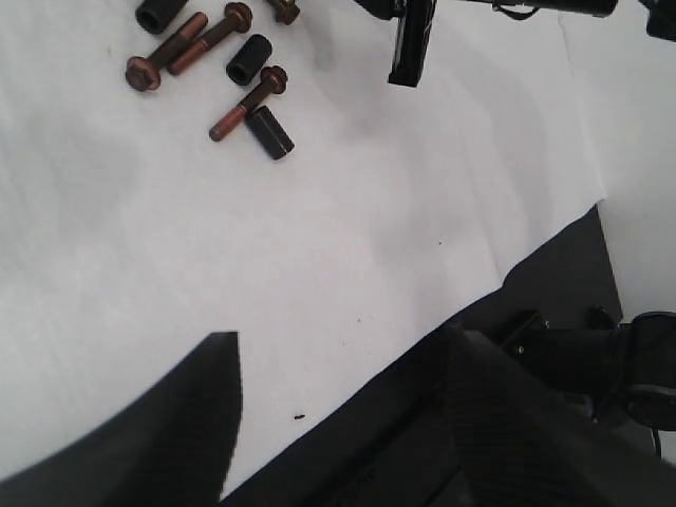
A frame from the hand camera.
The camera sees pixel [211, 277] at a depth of 31.8 cm.
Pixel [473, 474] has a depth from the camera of 9.0 cm.
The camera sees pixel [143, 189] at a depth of 29.7 cm.
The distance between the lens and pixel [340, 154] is 41.1 cm.
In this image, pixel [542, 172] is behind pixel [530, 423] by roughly 57.7 cm.
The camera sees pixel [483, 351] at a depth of 10.3 cm.
